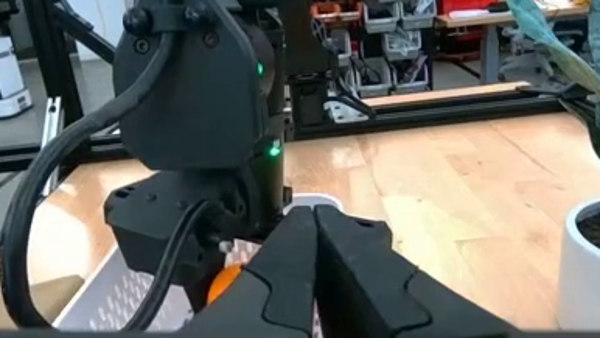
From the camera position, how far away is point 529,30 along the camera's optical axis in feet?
0.873

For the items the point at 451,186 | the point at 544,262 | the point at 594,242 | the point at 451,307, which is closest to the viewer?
the point at 451,307

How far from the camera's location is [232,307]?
6.3cm

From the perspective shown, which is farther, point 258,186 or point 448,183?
point 448,183

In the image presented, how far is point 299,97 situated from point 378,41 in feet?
4.812

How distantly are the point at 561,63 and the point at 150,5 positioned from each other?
0.223 m

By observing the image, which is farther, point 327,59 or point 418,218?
point 327,59

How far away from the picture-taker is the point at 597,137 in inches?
11.23

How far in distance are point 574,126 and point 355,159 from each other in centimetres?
29.2

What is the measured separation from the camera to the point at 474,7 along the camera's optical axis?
214.2cm

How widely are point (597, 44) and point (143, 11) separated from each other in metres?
0.286

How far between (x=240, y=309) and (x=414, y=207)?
0.464 metres

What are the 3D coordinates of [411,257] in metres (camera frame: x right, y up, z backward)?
(0.090, -0.072, -0.429)

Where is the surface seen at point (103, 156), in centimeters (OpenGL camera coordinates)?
(-28.5, 1.8, -70.8)

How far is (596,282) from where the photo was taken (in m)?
0.295

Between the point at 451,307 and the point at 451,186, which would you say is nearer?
the point at 451,307

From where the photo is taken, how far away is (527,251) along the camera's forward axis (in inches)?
16.67

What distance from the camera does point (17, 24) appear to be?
11.345 ft

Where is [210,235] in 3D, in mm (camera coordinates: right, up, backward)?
(-41, -30, -229)

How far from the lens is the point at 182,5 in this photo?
18.4cm

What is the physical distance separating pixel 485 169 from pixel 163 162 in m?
0.459

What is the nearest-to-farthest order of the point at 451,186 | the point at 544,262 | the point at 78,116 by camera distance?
the point at 544,262 < the point at 451,186 < the point at 78,116

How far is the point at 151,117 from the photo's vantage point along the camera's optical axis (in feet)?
0.639
